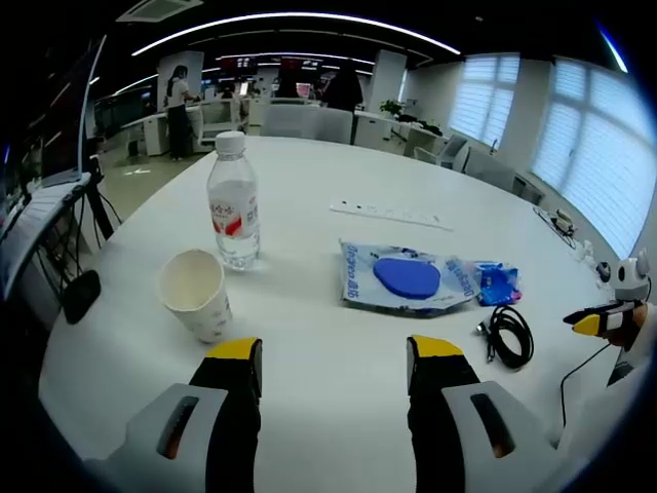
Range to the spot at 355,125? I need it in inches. 107.6 inches
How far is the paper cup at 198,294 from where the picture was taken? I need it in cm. 20.5 centimetres
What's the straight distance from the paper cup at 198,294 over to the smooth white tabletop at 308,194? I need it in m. 0.332 metres
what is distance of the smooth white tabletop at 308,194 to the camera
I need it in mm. 476 millimetres
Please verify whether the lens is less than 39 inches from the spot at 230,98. No
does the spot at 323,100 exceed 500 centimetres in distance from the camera No
